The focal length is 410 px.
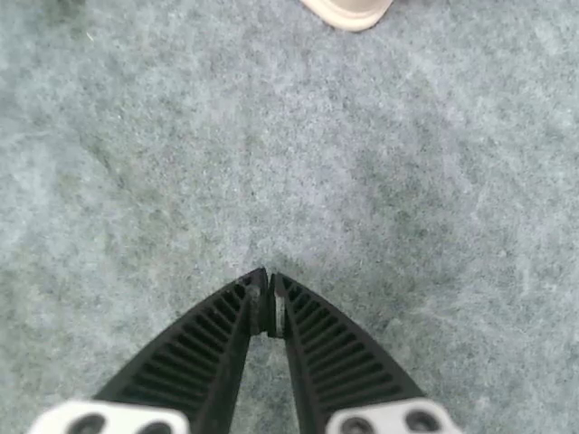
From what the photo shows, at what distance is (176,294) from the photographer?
135mm

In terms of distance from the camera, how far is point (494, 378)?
0.17 m

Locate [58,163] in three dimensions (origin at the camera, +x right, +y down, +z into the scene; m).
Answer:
(-0.076, -0.017, 0.129)

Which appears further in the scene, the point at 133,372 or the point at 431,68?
the point at 431,68

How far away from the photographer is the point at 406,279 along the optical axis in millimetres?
163

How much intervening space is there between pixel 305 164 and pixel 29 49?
3.89 inches

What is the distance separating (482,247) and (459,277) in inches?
0.70

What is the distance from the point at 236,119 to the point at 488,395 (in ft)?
0.48

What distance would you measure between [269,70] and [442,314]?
0.388 feet

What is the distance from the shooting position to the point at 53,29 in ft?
0.44

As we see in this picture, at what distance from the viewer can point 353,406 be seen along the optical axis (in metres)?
0.08

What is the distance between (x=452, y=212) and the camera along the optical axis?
173mm

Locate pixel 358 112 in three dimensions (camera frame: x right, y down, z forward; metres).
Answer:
(0.024, -0.043, 0.166)

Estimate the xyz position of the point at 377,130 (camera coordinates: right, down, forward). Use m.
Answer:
(0.032, -0.036, 0.168)

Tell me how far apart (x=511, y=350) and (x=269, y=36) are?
0.16m

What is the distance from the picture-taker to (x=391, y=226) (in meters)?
0.16

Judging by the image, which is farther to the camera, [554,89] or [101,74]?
[554,89]

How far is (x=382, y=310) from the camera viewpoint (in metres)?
0.16

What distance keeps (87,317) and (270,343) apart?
5.9 centimetres

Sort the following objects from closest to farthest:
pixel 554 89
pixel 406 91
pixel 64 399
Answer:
1. pixel 64 399
2. pixel 406 91
3. pixel 554 89

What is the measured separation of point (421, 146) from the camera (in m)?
0.17

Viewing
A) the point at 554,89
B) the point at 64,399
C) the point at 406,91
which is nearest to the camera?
the point at 64,399

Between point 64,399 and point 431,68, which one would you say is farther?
point 431,68
